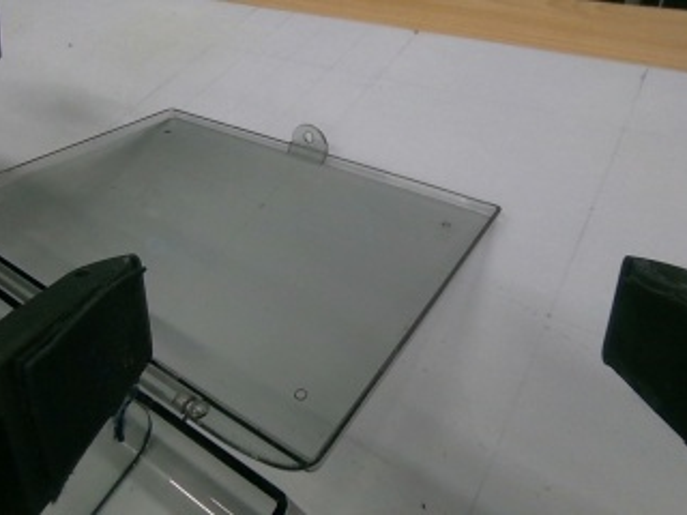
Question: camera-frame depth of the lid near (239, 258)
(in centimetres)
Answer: Roughly 18.5 centimetres.

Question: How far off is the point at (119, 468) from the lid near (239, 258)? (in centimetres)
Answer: Roughly 8.3 centimetres.

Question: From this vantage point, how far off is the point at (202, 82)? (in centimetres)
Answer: Roughly 26.9 centimetres.

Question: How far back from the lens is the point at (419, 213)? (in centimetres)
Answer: Roughly 18.7 centimetres.

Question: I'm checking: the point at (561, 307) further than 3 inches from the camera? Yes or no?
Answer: Yes.

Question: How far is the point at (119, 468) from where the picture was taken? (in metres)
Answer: Roughly 0.137 metres.

